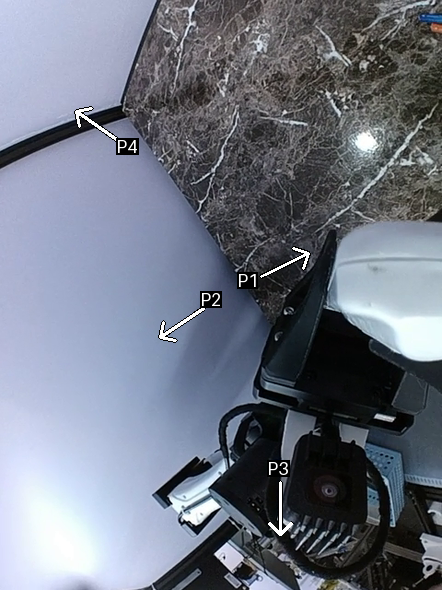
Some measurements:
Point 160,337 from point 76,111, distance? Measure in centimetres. Roughly 59.0 cm.
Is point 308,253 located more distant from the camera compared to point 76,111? Nope.
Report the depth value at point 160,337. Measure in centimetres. Roughly 65.6 cm.
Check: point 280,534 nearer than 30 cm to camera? Yep.
